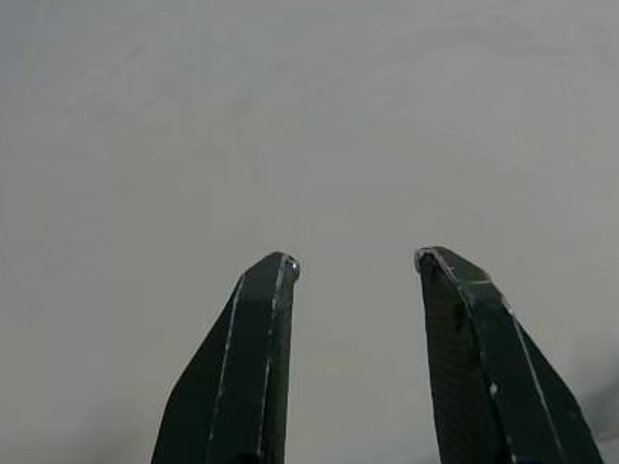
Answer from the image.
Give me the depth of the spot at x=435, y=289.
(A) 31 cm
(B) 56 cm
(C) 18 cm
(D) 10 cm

D

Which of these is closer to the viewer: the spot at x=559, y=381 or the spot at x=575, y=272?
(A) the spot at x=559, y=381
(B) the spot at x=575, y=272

A

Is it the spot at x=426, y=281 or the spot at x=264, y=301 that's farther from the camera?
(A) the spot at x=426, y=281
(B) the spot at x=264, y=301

A

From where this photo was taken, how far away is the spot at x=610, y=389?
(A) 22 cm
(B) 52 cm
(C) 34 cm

C

